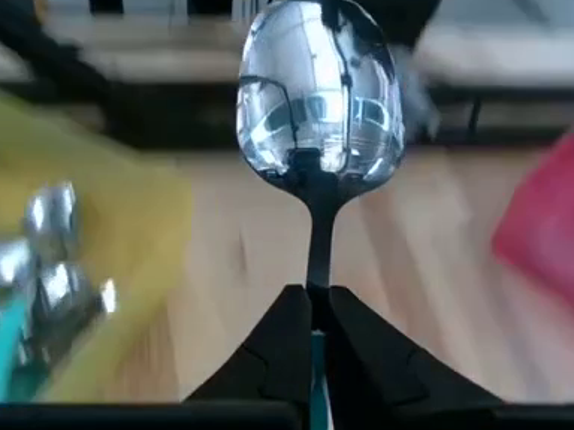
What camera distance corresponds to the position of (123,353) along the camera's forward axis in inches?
10.14

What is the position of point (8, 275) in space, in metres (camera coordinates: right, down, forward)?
(-0.158, 0.034, 0.267)

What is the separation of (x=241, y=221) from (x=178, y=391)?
121 millimetres

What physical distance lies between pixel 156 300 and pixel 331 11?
0.209 metres

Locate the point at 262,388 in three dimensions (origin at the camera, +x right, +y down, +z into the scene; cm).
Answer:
(-0.3, 2.2, 6.2)

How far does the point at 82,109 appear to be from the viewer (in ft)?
1.129

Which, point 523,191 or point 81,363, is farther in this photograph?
point 523,191

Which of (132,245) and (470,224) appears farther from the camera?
(470,224)

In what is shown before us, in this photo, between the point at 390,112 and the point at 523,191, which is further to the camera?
the point at 523,191

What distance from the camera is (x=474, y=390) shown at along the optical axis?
2.48 inches

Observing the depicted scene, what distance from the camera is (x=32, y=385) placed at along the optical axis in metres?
0.243

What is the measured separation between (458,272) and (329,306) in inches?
10.30

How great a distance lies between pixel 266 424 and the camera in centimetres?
3.4

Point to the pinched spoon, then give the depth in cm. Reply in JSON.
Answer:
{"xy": [319, 88], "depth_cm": 10.3}

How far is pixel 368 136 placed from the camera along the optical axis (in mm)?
106

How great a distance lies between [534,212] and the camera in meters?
0.304

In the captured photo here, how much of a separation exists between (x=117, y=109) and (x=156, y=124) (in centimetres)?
2.8

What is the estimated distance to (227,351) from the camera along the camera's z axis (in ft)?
0.893
